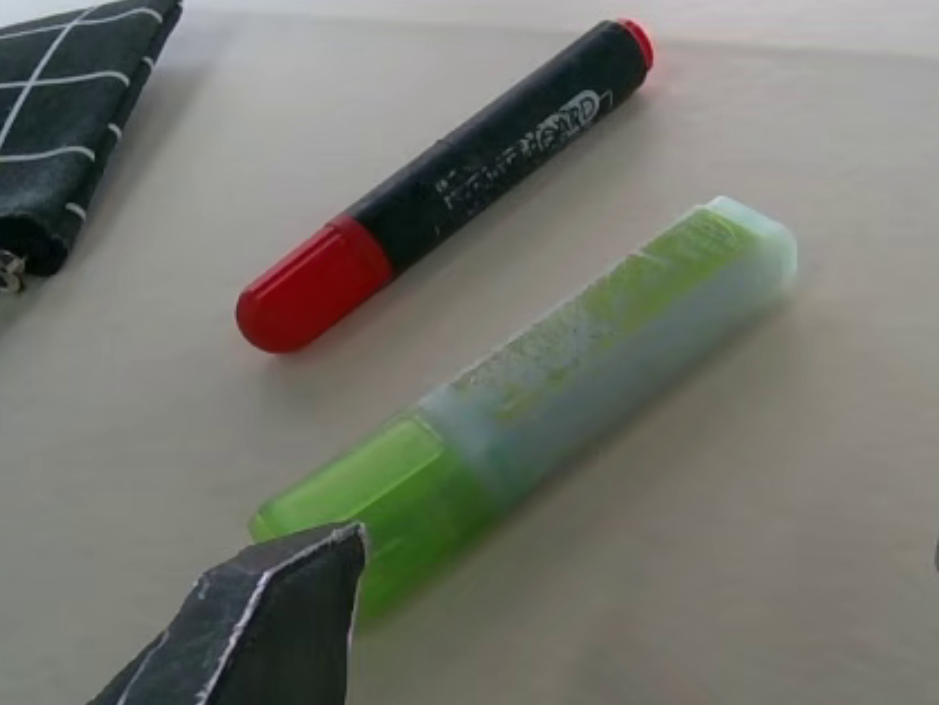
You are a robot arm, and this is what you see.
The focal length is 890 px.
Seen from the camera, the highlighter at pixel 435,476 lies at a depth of 15.0 centimetres.
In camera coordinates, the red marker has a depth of 19.5 centimetres.
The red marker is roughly 1.8 centimetres across.
